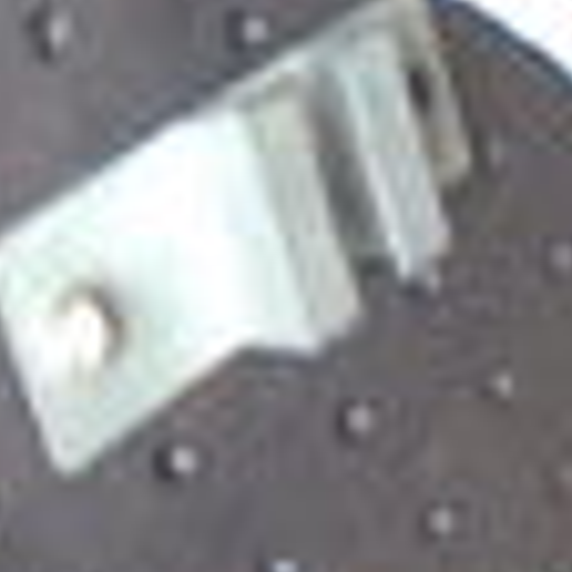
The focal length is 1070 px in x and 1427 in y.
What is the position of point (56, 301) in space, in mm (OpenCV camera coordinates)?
(-35, 2, 161)

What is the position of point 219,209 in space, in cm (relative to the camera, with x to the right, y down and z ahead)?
(-1.0, -0.9, 16.7)

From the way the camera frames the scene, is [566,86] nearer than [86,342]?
No

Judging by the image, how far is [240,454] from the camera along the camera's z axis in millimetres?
180

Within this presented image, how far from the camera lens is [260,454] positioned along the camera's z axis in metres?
0.18

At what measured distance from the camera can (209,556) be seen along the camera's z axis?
0.18 meters

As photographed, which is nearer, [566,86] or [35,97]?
[35,97]

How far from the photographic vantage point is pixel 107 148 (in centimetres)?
16.8

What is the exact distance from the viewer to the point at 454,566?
203 millimetres

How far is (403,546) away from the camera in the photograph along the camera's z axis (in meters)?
0.20

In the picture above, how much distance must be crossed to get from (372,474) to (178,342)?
44 mm

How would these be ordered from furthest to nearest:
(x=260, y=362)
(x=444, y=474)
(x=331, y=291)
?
(x=444, y=474) > (x=260, y=362) > (x=331, y=291)

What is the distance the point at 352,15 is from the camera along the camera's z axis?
0.19m

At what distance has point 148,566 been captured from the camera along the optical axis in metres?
0.17

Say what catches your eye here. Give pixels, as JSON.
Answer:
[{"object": "cable", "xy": [546, 15]}]

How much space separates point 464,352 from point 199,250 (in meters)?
0.06

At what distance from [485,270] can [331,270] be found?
58 millimetres
